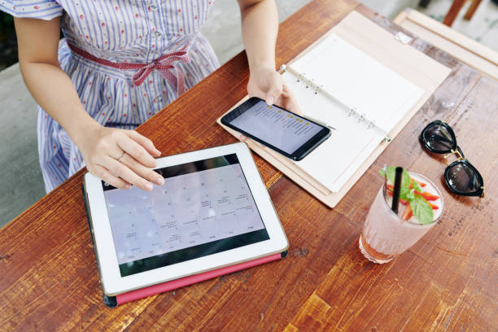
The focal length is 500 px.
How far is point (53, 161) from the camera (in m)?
0.962
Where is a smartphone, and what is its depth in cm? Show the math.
Position in the image: (277, 128)
Edges: (227, 113), (321, 142)
Size in pixels = sqrt((321 - 227)^2 + (142 - 113)^2) = 98 px
Actual size: about 14.4 cm
Distance = focal length * actual size / size in pixels = 500 * 14.4 / 98 = 73.5 cm
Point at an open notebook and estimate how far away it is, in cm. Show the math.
Position in the image: (353, 101)
Edges: (301, 185), (394, 36)
Size in pixels = sqrt((394 - 301)^2 + (185 - 36)^2) = 176 px
Actual size: about 28.6 cm
Distance = focal length * actual size / size in pixels = 500 * 28.6 / 176 = 81.2 cm
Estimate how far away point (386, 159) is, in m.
0.758
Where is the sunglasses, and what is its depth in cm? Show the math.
Position in the image: (457, 168)
Edges: (430, 123), (476, 195)
Size in pixels = sqrt((476 - 430)^2 + (195 - 123)^2) = 85 px
Actual size: about 12.9 cm
Distance = focal length * actual size / size in pixels = 500 * 12.9 / 85 = 75.9 cm
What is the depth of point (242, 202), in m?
0.678
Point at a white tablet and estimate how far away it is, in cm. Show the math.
Position in the image: (183, 220)
Edges: (93, 244), (268, 197)
Size in pixels = sqrt((268 - 93)^2 + (244 - 197)^2) = 181 px
Actual size: about 23.7 cm
Distance = focal length * actual size / size in pixels = 500 * 23.7 / 181 = 65.5 cm
